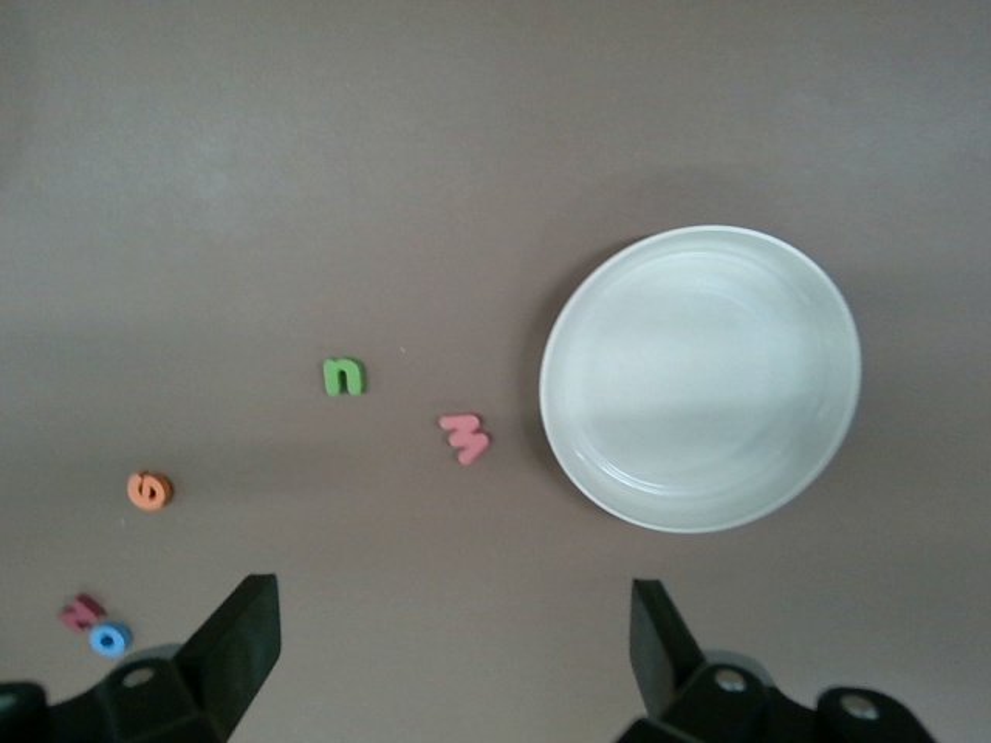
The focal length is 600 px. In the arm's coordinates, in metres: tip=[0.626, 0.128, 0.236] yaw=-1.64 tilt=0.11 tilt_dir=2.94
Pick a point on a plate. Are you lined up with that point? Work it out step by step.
Plate: at (700, 370)
Where the gripper would land: (484, 384)
Offset right in the image: about 0.141 m
Offset up in the image: about 0.009 m
Image right, in the arm's axes = (cos(yaw), sin(yaw)) = (cos(-1.64), sin(-1.64)) = (-0.069, -0.998)
Image up, in the arm's axes = (-sin(yaw), cos(yaw)) = (0.998, -0.069)
Move = offset right * image right + offset up * image up = 0.141 * (-0.069, -0.998) + 0.009 * (0.998, -0.069) = (-0.001, -0.141) m
Target = tip + move = (0.626, 0.128) + (-0.001, -0.141) = (0.625, -0.013) m
Length of the move = sqrt((-0.001)^2 + (-0.141)^2) = 0.141 m
Lined up (within 0.02 m)? 0.141 >= 0.02, so no
